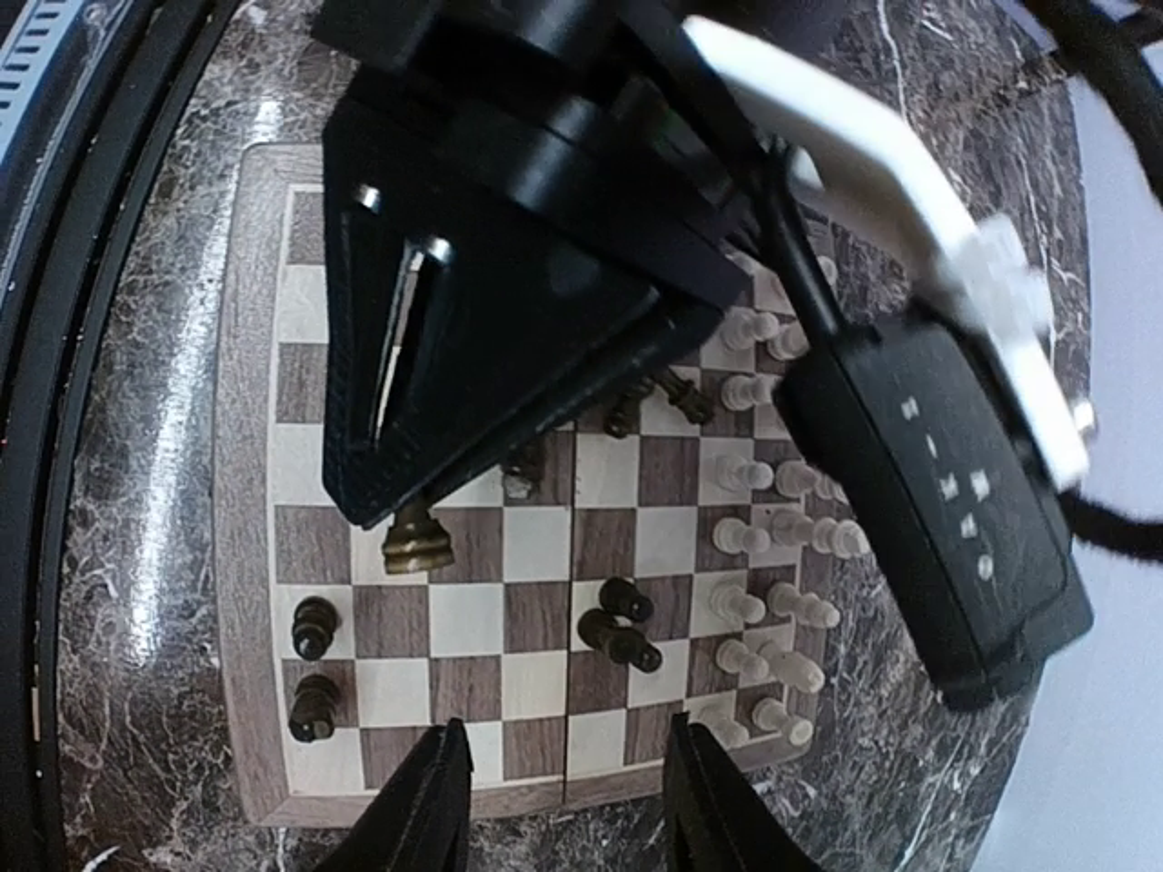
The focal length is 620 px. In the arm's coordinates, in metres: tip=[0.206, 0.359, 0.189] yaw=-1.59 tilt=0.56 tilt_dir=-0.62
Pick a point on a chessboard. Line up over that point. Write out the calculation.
Chessboard: pixel (257, 364)
Going straight down, the gripper lands at: (437, 575)
Offset right in the image: about -0.070 m
Offset up in the image: about 0.082 m
Image right, in the arm's axes = (cos(yaw), sin(yaw)) = (cos(-1.59), sin(-1.59)) = (-0.019, -1.000)
Image up, in the arm's axes = (-sin(yaw), cos(yaw)) = (1.000, -0.019)
Move = offset right * image right + offset up * image up = -0.070 * (-0.019, -1.000) + 0.082 * (1.000, -0.019) = (0.083, 0.068) m
New position = tip + move = (0.206, 0.359) + (0.083, 0.068) = (0.289, 0.427) m
Length of the move = sqrt(0.083^2 + 0.068^2) = 0.107 m
Lined up before the move (within 0.02 m)? 0.107 >= 0.02, so no
